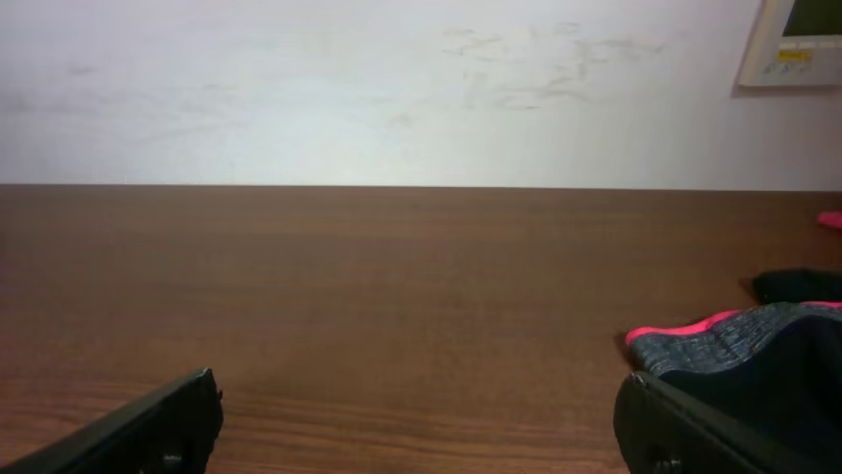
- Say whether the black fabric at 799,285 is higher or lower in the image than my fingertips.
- In the image, the black fabric at 799,285 appears higher than the fingertips.
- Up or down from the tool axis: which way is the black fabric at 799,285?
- Go down.
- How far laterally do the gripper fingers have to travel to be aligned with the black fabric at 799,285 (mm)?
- Around 333 millimetres right.
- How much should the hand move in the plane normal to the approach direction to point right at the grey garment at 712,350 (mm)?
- You'd move 218 millimetres right and 138 millimetres down.
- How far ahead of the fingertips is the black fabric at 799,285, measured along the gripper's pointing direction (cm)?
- Something like 25.0 centimetres.
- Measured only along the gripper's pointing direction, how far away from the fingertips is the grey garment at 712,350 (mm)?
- Estimated 181 millimetres.
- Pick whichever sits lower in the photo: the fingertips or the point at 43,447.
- In the photo, the point at 43,447 appears lower than the fingertips.
